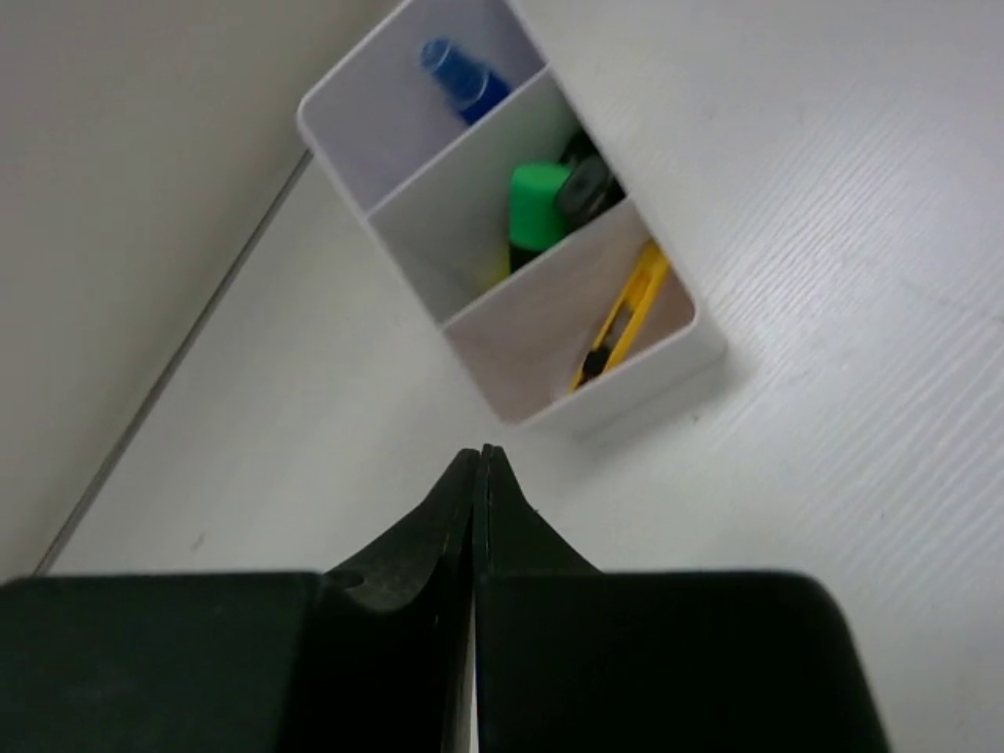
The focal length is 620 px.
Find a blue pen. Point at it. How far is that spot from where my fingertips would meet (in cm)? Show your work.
Where the fingertips would meet: at (483, 461), depth ≈ 14.9 cm
Blue pen: at (458, 76), depth ≈ 22.7 cm
Forward = object depth - fingertip depth = 22.7 - 14.9 = 7.8 cm
Right of the fingertips ≈ -1.2 cm
Down from the fingertips ≈ -13.1 cm
Distance = sqrt(forward^2 + right^2 + down^2) = sqrt(7.8^2 + (-1.2)^2 + (-13.1)^2) = 15.3 cm
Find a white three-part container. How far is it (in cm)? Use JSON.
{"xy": [691, 364], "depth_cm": 27.2}
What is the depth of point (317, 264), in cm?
42.6
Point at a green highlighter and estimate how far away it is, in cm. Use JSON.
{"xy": [537, 204], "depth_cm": 24.0}
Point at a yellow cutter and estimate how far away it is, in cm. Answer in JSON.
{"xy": [622, 320], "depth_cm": 29.3}
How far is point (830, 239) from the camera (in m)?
0.274
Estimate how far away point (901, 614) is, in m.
0.244
